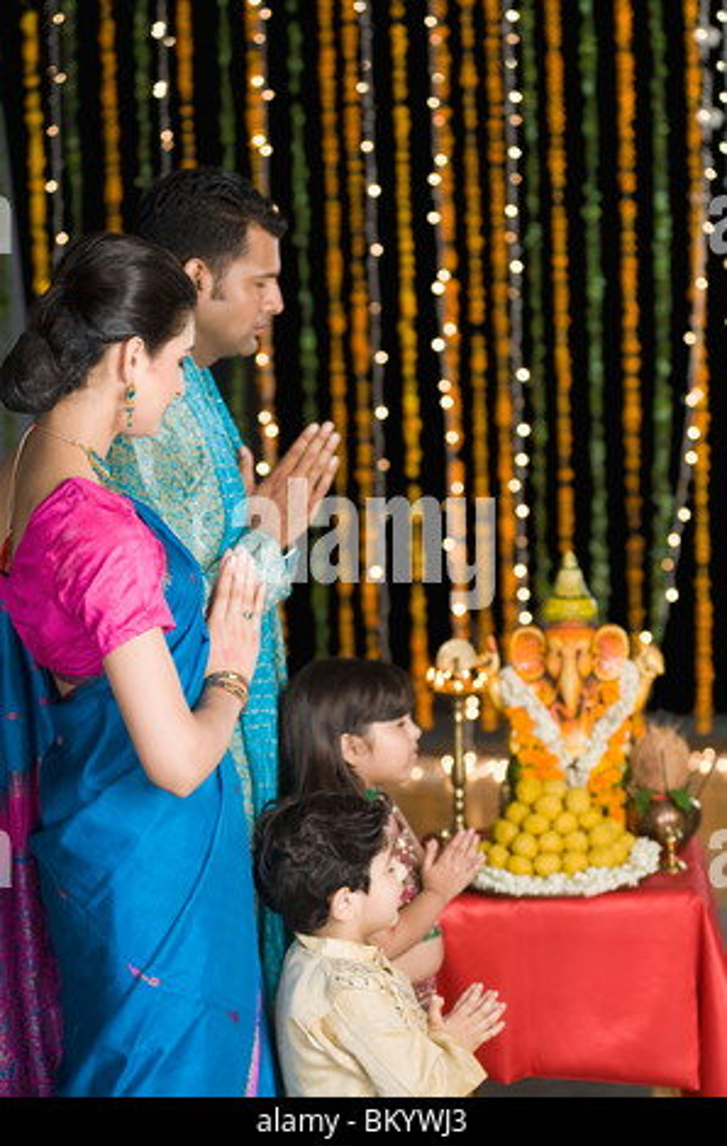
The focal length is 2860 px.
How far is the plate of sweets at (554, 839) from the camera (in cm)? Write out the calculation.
Edge pixels: (483, 846), (659, 846)
True span ≈ 29.1 cm
Apparent span = 659 − 483 = 176 px
Distance from the camera = focal length × true span ÷ apparent span = 2860 × 29.1 ÷ 176 = 472.9 cm
